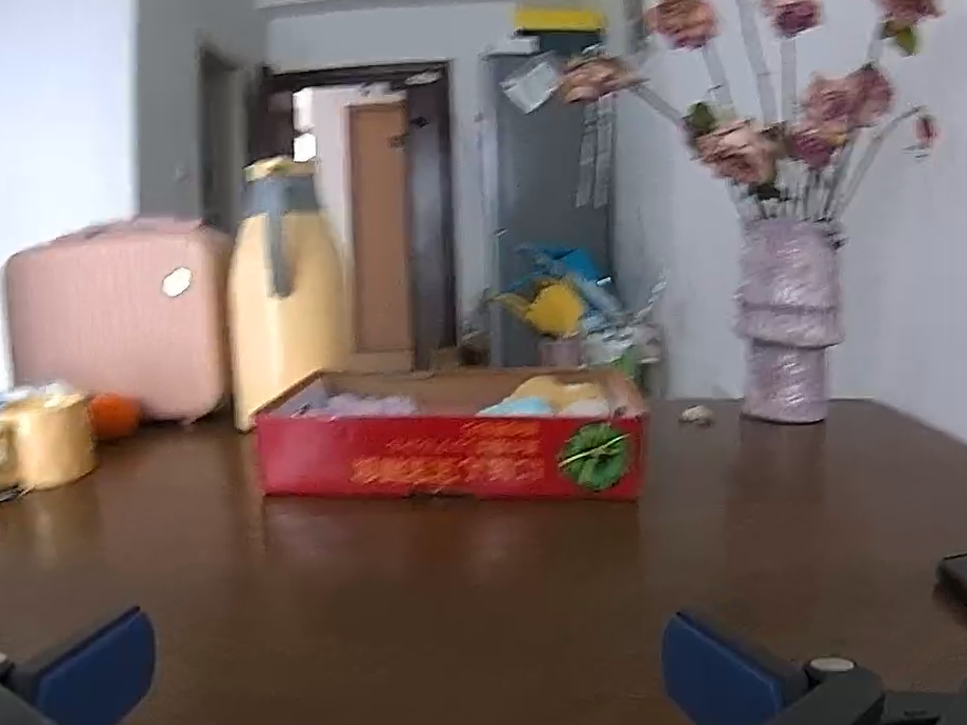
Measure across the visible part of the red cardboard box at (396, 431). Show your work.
Real size: about 32.2 cm
Endpoints: (255, 430), (644, 434)
Apparent size = sqrt((644 - 255)^2 + (434 - 430)^2) = 389 px
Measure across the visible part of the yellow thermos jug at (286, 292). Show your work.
Real size: about 13.2 cm
Endpoints: (230, 295), (344, 289)
Apparent size = sqrt((344 - 230)^2 + (295 - 289)^2) = 114 px
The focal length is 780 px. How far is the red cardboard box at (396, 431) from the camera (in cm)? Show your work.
Depth = focal length * real size / apparent size = 780 * 32.2 / 389 = 64.6 cm
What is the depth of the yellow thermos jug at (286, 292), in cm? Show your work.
Depth = focal length * real size / apparent size = 780 * 13.2 / 114 = 90.3 cm
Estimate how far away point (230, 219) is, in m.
4.35
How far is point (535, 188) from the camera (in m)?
3.36
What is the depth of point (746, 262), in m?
0.86
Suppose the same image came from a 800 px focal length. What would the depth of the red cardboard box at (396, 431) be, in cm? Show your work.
Depth = focal length * real size / apparent size = 800 * 32.2 / 389 = 66.2 cm
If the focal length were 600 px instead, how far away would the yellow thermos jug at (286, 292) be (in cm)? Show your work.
Depth = focal length * real size / apparent size = 600 * 13.2 / 114 = 69.5 cm
